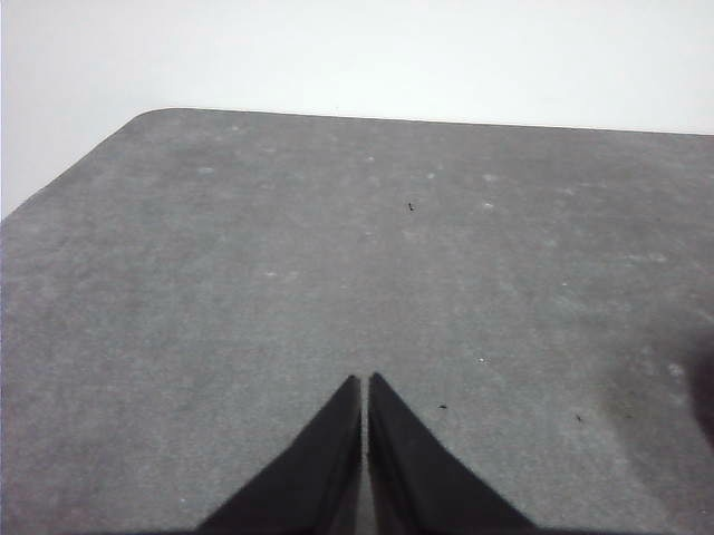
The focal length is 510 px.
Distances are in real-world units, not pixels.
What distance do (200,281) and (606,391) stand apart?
10.71 inches

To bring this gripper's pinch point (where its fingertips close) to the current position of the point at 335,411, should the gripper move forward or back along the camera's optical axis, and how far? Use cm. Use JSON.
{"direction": "back", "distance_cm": 2.2}

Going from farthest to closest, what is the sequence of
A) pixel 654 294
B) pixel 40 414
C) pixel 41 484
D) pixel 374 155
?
pixel 374 155
pixel 654 294
pixel 40 414
pixel 41 484

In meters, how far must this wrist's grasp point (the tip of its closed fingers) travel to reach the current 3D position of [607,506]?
0.171

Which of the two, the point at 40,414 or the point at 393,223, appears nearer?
the point at 40,414

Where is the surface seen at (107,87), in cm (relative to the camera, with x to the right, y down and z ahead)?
(-34.5, -24.2, 68.2)

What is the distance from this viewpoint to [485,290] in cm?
37.1

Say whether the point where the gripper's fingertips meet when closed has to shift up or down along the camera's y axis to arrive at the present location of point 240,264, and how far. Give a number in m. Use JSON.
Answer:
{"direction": "up", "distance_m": 0.032}

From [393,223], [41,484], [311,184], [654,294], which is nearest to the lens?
[41,484]

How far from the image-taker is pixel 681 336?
0.337 metres

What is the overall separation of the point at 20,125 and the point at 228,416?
2.137ft

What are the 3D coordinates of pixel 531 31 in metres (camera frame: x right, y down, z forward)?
(0.215, -0.306, 0.658)

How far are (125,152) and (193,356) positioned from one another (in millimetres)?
360

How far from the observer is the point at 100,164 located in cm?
53.3

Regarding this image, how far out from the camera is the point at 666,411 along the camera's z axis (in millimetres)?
280

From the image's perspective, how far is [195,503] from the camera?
22.2 cm

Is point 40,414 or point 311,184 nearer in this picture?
point 40,414

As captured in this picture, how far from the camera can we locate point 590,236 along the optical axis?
0.449m

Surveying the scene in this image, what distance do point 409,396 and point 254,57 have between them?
1.811 ft

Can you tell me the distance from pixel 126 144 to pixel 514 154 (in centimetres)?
45.8

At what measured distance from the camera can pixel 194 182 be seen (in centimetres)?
50.7

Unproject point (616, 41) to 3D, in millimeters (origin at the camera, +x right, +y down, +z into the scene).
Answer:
(328, -296, 665)

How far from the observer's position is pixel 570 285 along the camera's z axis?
382 millimetres

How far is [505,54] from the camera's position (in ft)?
2.209

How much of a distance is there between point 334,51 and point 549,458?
58.0 cm

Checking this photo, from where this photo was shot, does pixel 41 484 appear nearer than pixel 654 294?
Yes

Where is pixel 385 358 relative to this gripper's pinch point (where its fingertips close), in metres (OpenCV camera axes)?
(0.011, 0.025, 0.181)
